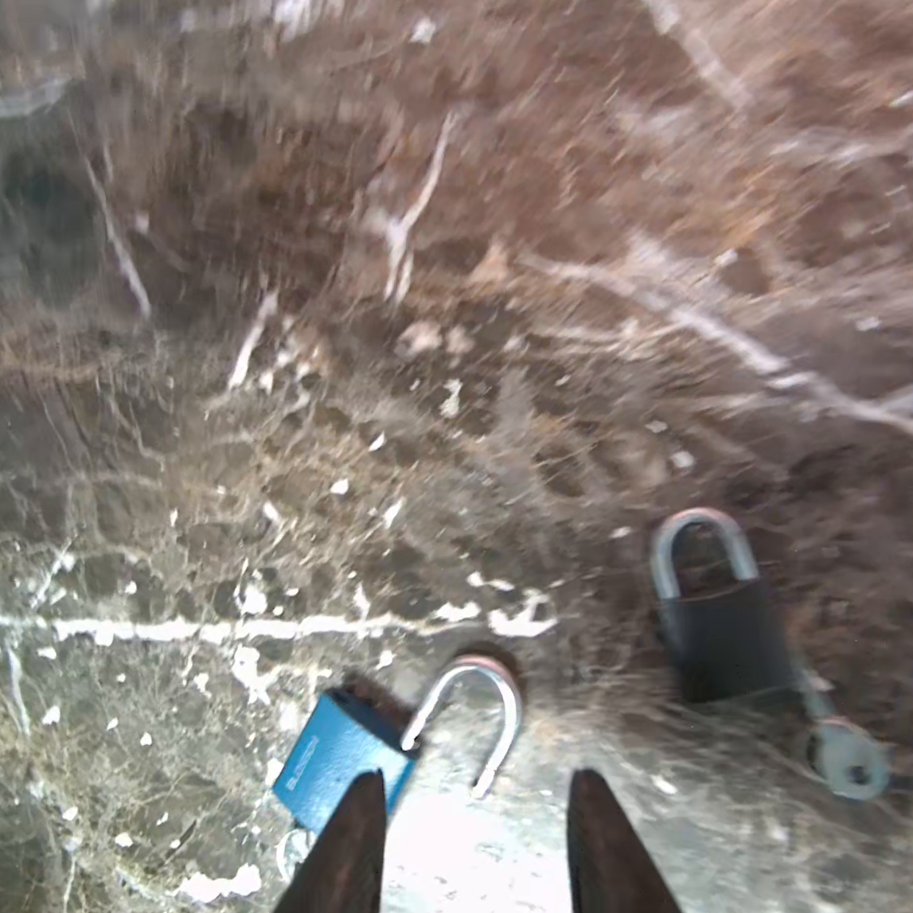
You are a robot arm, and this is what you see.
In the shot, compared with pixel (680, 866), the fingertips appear higher.
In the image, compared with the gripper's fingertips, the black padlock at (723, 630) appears higher.
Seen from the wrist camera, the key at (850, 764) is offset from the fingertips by 107 mm right.
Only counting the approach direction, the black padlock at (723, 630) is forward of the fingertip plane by 55 mm.
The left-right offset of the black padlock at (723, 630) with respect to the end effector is 72 mm right.
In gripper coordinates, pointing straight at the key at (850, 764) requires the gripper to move down.
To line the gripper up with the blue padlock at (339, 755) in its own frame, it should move 40 mm left and 57 mm down.
